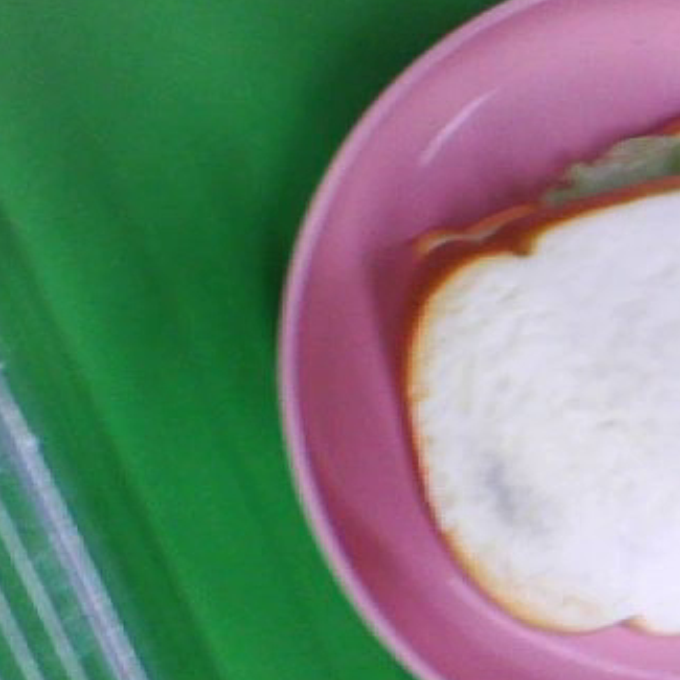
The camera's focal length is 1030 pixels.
<question>Left or right: which way must the jaws travel to line up with the plate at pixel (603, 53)?</question>
<answer>right</answer>
